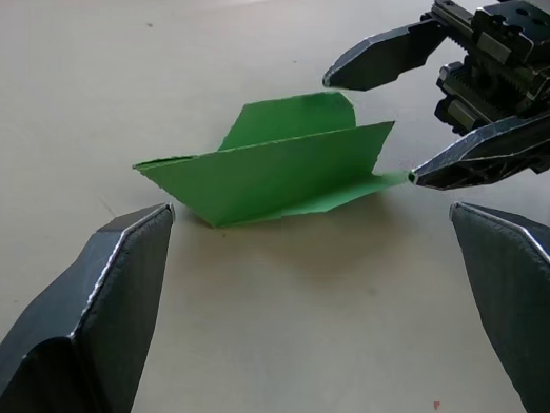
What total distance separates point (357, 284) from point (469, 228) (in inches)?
4.16

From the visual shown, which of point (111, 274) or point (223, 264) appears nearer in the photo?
point (111, 274)

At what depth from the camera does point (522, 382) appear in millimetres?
76

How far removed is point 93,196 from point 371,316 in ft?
0.445

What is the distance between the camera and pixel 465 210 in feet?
0.327

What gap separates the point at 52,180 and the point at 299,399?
0.139 meters

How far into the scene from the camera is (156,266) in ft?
0.301

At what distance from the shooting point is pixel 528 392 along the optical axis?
0.074 metres

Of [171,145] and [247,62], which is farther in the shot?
[247,62]

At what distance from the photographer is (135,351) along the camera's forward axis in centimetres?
7.7

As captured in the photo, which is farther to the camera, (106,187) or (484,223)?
(106,187)

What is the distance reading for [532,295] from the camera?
72 millimetres

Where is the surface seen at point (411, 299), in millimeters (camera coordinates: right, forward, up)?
(66, 201, -45)

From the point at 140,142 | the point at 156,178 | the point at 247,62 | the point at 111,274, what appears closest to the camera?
the point at 111,274

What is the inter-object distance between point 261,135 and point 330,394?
12.7 centimetres

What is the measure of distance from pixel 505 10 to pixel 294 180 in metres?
0.130

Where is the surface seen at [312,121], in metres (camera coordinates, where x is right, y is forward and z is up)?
(0.020, 0.220, 0.045)

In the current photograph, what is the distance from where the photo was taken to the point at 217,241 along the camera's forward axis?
0.624 feet

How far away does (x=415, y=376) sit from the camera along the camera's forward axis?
0.176m

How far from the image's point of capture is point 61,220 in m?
0.172

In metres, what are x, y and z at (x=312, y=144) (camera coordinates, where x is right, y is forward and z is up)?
(0.016, 0.182, 0.027)

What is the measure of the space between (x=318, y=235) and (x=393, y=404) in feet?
0.269

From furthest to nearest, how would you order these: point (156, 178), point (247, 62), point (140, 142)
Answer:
1. point (247, 62)
2. point (140, 142)
3. point (156, 178)
